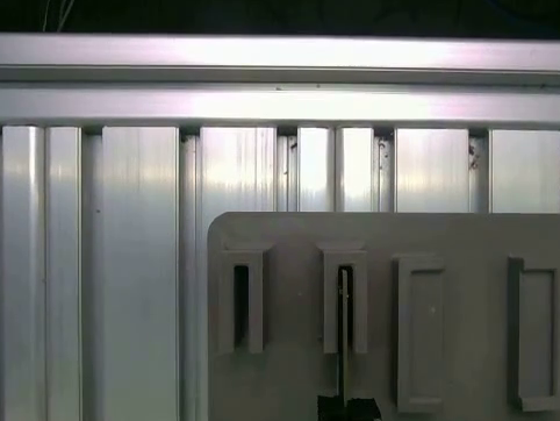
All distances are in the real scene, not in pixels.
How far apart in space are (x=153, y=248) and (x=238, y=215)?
0.04 m

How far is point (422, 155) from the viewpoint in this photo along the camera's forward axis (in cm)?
18.8

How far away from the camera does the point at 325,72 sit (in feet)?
0.63

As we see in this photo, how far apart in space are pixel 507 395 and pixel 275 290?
0.10 metres

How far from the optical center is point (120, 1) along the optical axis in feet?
3.41

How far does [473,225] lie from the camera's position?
0.18 m

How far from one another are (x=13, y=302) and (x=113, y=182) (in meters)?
0.06

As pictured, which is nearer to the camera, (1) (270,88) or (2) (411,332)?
(2) (411,332)

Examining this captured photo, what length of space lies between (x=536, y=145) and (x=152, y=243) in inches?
6.45

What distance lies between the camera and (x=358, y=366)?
0.18 meters

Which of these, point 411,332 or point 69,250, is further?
point 69,250

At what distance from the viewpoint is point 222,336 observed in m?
0.16

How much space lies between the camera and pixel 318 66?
191 mm

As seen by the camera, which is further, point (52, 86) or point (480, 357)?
point (52, 86)

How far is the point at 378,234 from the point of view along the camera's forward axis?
0.585ft

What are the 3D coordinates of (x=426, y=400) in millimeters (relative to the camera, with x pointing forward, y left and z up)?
(165, -55, -71)

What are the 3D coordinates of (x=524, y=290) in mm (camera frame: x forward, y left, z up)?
(167, -93, -30)

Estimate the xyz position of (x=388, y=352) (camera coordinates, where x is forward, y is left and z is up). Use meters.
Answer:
(0.175, -0.043, -0.056)

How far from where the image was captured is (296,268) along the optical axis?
17.9 cm

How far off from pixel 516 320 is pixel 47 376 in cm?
18.9

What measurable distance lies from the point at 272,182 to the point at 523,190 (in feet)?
0.34
